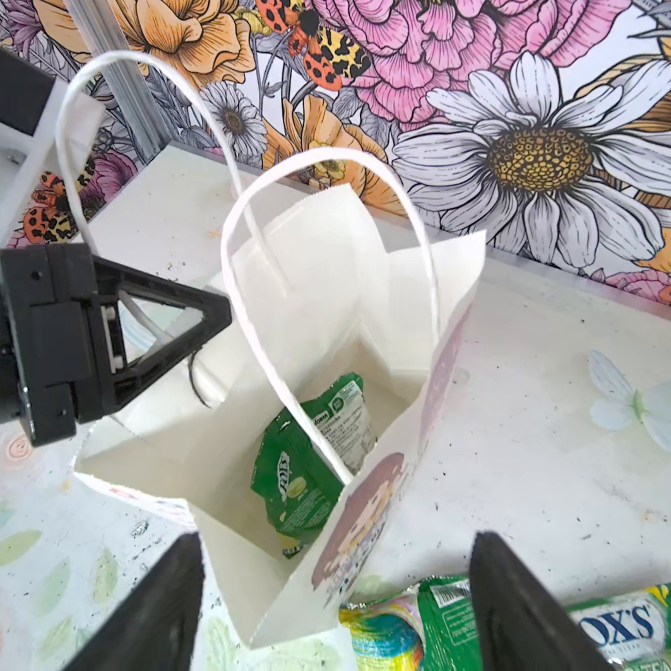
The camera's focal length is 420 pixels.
how far ahead along the gripper direction is the green packet seen at (x=409, y=630)
(Unit: centimeters)
Answer: 13.3
Would the jaws have to travel up or down in the wrist-cam image to be aimed directly at the green packet seen at (x=409, y=630)?
Answer: down
Which way should the end effector shift to line up with the green packet seen at (x=409, y=630), left or right?
Answer: right
